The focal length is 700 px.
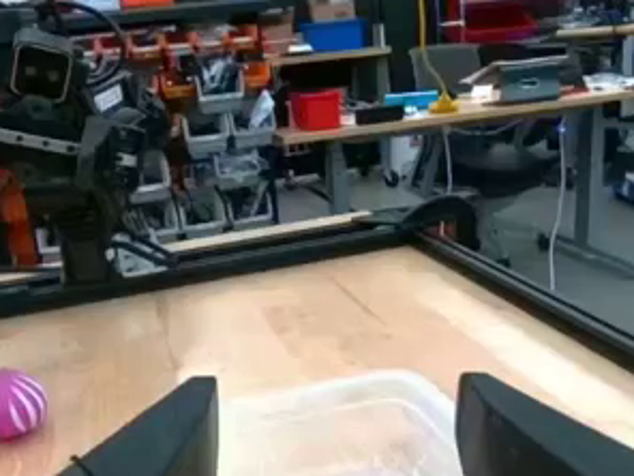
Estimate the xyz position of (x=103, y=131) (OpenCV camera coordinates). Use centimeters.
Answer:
(-17.5, -8.6, 56.0)

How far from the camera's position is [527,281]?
2.081 feet

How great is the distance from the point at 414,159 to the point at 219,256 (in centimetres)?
266.4

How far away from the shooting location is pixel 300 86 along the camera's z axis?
10.665ft

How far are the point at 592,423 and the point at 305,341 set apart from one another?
23.8 centimetres

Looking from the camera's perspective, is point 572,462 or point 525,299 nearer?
point 572,462

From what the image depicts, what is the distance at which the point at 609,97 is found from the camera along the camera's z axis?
105.30 inches

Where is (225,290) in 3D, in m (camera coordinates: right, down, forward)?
(-0.098, 0.056, 0.731)

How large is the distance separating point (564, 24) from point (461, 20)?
1.749ft

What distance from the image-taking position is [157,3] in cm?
230.0

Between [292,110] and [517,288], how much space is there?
6.573 feet

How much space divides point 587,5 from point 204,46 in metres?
2.523

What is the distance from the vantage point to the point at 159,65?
2.161m

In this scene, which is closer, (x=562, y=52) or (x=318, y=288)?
(x=318, y=288)

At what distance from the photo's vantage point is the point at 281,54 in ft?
9.005

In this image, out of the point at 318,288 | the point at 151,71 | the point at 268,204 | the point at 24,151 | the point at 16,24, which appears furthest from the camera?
the point at 268,204

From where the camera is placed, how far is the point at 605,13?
3.809m

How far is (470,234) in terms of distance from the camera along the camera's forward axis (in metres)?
0.859

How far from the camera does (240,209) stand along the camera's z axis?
96.84 inches

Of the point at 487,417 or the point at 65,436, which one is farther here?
the point at 65,436

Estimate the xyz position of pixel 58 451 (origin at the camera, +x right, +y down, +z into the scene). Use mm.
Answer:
(-173, 143, 444)

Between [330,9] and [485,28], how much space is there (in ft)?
3.067

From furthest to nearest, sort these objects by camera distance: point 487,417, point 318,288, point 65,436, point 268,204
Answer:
point 268,204 > point 318,288 > point 65,436 > point 487,417
